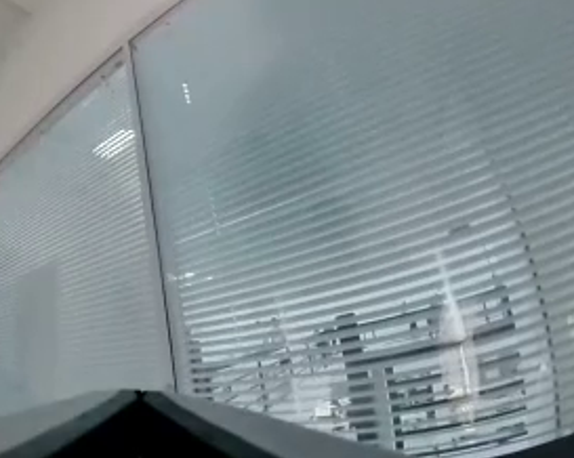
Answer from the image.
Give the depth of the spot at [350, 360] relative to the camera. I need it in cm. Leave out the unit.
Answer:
56.1
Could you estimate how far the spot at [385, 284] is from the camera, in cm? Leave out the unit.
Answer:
56.8
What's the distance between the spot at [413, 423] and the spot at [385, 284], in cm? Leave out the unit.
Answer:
23.2
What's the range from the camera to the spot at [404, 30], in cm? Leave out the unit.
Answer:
62.0
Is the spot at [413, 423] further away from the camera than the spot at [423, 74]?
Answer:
No.
